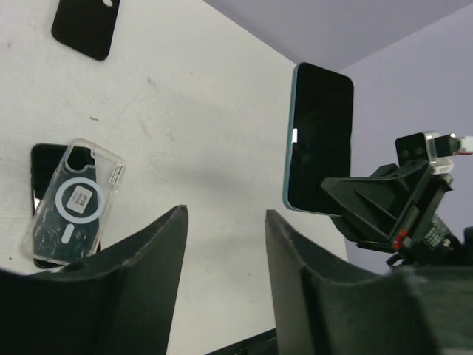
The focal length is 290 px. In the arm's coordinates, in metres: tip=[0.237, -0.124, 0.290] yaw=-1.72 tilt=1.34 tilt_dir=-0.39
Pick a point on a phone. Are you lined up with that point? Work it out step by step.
Phone: pixel (321, 116)
Spot straight below the gripper: (64, 252)
Gap right in the picture ≈ 0.133 m
Gap up in the picture ≈ 0.123 m
Picture right, in the arm's axes = (cos(yaw), sin(yaw)) = (cos(-1.72), sin(-1.72)) = (-0.149, -0.989)
Picture up, in the arm's axes = (-sin(yaw), cos(yaw)) = (0.989, -0.149)
Move = gap right × picture right + gap up × picture up = 0.133 × (-0.149, -0.989) + 0.123 × (0.989, -0.149) = (0.102, -0.150) m
New position = tip + move = (0.237, -0.124) + (0.102, -0.150) = (0.339, -0.274) m
Distance to move = √(0.102² + (-0.150)²) = 0.181 m
Lined up (within 0.02 m)? 0.181 ≥ 0.02, so no
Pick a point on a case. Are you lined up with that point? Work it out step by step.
Case: pixel (64, 231)
Spot straight below the gripper: (64, 252)
Gap right in the picture ≈ -0.005 m
Gap up in the picture ≈ 0.024 m
Picture right, in the arm's axes = (cos(yaw), sin(yaw)) = (cos(-1.72), sin(-1.72)) = (-0.149, -0.989)
Picture up, in the arm's axes = (-sin(yaw), cos(yaw)) = (0.989, -0.149)
Move = gap right × picture right + gap up × picture up = -0.005 × (-0.149, -0.989) + 0.024 × (0.989, -0.149) = (0.024, 0.001) m
New position = tip + move = (0.237, -0.124) + (0.024, 0.001) = (0.261, -0.123) m
Distance to move = √(0.024² + 0.001²) = 0.024 m
Lined up (within 0.02 m)? 0.024 ≥ 0.02, so no
